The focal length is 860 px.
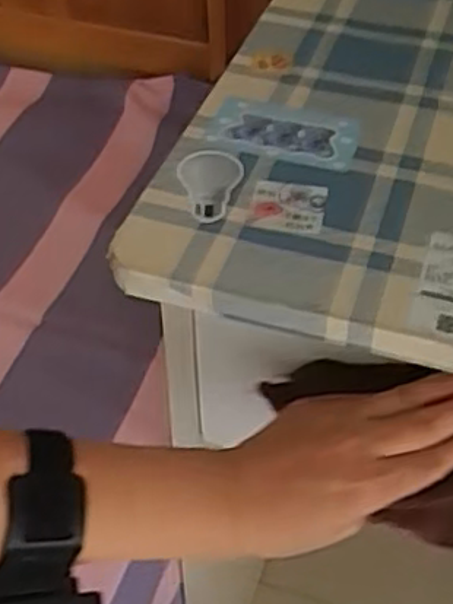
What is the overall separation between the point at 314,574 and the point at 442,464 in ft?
2.209

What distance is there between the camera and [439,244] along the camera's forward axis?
0.444m

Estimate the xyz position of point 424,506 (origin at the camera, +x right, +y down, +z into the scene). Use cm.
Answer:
(10.0, 10.3, 43.7)

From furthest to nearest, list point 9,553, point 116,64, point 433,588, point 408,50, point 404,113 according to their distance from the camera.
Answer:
point 433,588
point 116,64
point 408,50
point 404,113
point 9,553

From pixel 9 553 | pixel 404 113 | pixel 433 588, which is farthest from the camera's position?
pixel 433 588

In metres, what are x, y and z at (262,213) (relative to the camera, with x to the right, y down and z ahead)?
(0.020, -0.048, 0.464)

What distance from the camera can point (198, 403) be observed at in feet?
1.739

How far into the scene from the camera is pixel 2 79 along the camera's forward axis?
0.968 m

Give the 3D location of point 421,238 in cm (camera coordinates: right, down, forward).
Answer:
(10.2, -3.4, 44.7)

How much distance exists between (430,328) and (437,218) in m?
0.085

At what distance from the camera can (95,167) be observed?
85.7cm

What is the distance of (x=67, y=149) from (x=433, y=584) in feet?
2.169

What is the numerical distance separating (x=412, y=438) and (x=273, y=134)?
19.9 centimetres

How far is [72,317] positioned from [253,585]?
1.558ft

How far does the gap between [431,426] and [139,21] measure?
0.628 meters

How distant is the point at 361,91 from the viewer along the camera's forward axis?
553 mm

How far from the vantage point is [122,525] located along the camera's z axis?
409mm

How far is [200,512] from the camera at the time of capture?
1.372 ft

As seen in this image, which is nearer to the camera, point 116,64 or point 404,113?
point 404,113

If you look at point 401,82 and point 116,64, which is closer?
point 401,82

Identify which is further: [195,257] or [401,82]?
[401,82]

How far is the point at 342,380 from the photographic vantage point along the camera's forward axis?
0.473m

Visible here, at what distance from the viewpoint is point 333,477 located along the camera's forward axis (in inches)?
16.15
